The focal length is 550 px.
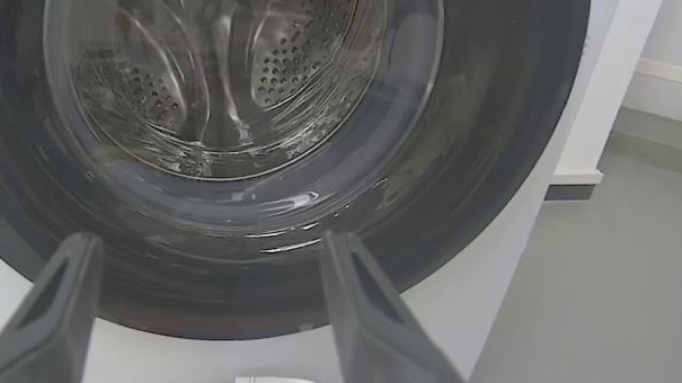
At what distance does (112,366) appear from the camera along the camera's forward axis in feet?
1.73

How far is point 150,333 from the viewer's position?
0.52 meters

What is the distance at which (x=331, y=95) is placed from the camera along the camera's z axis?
0.50m

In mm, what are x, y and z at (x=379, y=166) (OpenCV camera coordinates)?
(32, -22, 509)

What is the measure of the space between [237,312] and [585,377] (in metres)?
0.64

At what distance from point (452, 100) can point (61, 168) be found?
31.7 centimetres

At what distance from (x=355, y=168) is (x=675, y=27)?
5.442 feet

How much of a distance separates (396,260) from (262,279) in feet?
0.39

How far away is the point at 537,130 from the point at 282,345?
318mm

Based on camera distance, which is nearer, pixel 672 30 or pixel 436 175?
pixel 436 175

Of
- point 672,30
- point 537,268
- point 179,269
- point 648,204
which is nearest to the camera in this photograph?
point 179,269

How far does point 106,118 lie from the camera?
43.7cm

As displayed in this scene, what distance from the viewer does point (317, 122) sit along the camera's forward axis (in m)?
0.51

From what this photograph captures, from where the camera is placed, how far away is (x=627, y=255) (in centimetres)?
124.9

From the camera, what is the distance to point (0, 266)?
0.44m

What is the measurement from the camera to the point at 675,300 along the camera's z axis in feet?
3.69

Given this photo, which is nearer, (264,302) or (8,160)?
(8,160)

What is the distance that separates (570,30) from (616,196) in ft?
3.87

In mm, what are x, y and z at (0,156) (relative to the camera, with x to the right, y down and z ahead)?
(-250, -27, 371)

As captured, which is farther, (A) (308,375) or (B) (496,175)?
(A) (308,375)

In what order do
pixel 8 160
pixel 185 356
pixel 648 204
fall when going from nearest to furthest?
1. pixel 8 160
2. pixel 185 356
3. pixel 648 204

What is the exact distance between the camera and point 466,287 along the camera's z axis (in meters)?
0.61

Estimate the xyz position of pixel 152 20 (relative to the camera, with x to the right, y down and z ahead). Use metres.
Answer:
(-0.148, -0.136, 0.422)
